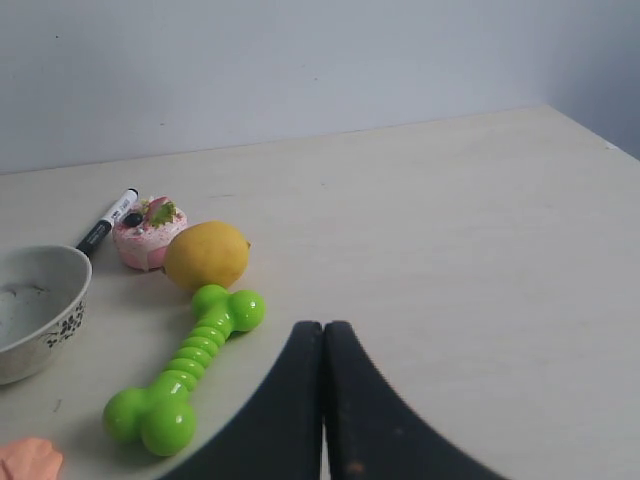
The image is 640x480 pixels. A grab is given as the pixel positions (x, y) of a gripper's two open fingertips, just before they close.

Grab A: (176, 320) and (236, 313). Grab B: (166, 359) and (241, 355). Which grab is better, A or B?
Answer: B

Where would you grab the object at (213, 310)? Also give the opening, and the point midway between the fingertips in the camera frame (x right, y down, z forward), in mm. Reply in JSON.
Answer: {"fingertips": [[161, 367], [221, 390]], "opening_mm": 51, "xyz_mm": [-87, 106, 335]}

